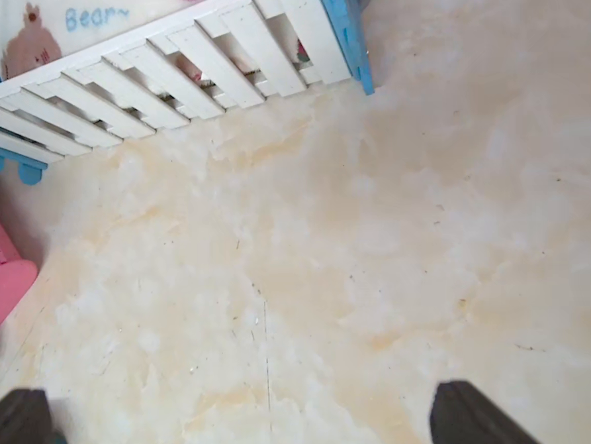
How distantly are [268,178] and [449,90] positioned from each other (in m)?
0.12

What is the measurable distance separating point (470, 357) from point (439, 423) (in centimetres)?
15.8

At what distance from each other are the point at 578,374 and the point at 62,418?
0.32 metres

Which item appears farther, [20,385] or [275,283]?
[20,385]

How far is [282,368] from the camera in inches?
11.06

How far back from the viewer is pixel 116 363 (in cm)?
31.5

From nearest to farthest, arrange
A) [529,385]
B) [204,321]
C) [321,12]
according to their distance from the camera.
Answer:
[321,12]
[529,385]
[204,321]

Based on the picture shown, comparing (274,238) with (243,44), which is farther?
(274,238)

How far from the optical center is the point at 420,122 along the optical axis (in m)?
0.28

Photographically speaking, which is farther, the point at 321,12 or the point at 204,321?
the point at 204,321

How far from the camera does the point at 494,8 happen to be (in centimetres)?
27.8

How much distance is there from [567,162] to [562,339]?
8.4cm

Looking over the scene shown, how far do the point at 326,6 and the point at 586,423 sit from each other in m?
0.22

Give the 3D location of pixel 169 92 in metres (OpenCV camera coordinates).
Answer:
(-0.084, -0.080, 0.279)

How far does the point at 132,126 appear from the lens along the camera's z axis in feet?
1.05

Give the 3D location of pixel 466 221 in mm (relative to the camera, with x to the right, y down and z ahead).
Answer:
(93, -2, 265)

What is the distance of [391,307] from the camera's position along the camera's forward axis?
0.27 metres

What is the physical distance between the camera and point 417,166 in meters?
0.28

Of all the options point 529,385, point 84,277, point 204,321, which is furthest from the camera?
point 84,277

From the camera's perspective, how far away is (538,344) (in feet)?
0.81

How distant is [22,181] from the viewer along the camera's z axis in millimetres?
352

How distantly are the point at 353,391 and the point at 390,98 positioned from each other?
0.541 feet

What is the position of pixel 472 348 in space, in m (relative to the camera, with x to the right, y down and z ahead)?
(0.089, 0.059, 0.255)
